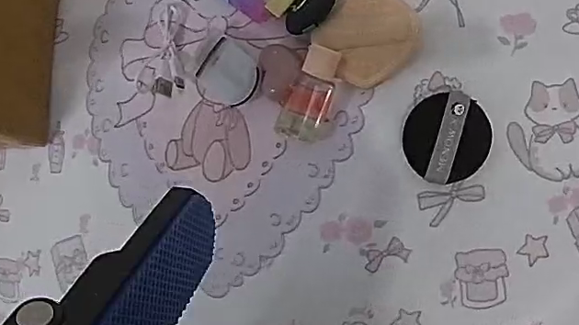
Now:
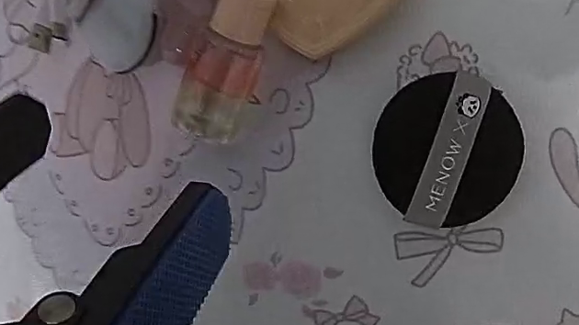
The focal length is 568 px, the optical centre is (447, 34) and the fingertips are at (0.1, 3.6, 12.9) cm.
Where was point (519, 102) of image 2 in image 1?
[487, 108]
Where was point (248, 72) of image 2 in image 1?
[322, 102]
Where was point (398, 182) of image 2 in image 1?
[418, 160]
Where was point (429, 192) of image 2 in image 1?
[437, 164]
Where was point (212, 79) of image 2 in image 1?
[298, 108]
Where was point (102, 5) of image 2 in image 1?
[216, 64]
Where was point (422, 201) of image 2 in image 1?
[433, 170]
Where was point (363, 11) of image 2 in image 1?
[395, 59]
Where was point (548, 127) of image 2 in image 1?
[505, 121]
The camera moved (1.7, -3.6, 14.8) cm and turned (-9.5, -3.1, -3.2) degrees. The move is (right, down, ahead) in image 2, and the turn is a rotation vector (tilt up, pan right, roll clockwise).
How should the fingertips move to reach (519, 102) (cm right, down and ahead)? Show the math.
Same point in image 1: (487, 108)
Lens distortion: small
With the camera's turn undone = (487, 108) rotated by (9.5, 3.1, 3.2) degrees = (516, 17)
Disparity in y = 17 - 102 = -85 px
Pixels from centre = 17 - 34 = -17 px
Depth = (focal length · move down - pixels from centre · move ahead) / disparity = (568 · (-3.6) - (-17) · 14.8) / (-85) = (-2044.8 - (-251.6)) / (-85) = -1793.2 / (-85) = 21.1 cm
Right of the camera = (x - centre x) · depth / focal length = (519 - 447) · 21.1 / 568 = 2.7 cm
Down from the camera = (y - centre y) · depth / focal length = (102 - 34) · 21.1 / 568 = 2.5 cm
From the fingertips = (right, down, depth) - fingertips = (2.7, 2.5, 21.1) - (0.1, 3.6, 12.9) = (2.6, -1.1, 8.2) cm
Between the fingers? no
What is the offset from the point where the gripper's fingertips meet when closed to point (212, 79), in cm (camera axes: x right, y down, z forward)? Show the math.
Same point in image 1: (298, 108)
Lens distortion: too large to triangulate
Depth by eye ≈ 19.4 cm
Right of the camera ≈ -8.6 cm
Down from the camera ≈ 1.6 cm
From the fingertips = (right, down, depth) - fingertips = (-8.6, 1.6, 19.4) - (0.1, 3.6, 12.9) = (-8.7, -2.0, 6.5) cm
Between the fingers? no
